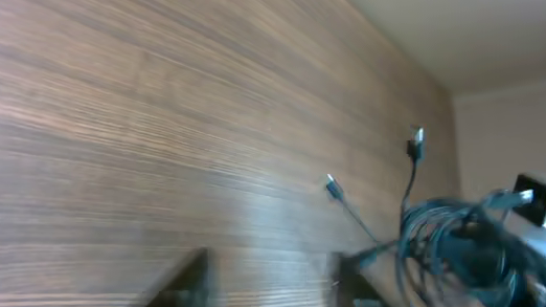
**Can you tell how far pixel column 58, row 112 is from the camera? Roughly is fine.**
The depth is 0.27 meters.

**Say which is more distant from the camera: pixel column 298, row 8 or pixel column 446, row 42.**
That would be pixel column 446, row 42.

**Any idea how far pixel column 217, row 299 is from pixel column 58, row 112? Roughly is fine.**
My estimate is 0.23 meters.

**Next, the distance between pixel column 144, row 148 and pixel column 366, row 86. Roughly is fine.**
Best guess: 0.45 meters.

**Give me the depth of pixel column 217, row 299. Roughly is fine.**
Looks like 0.35 meters.

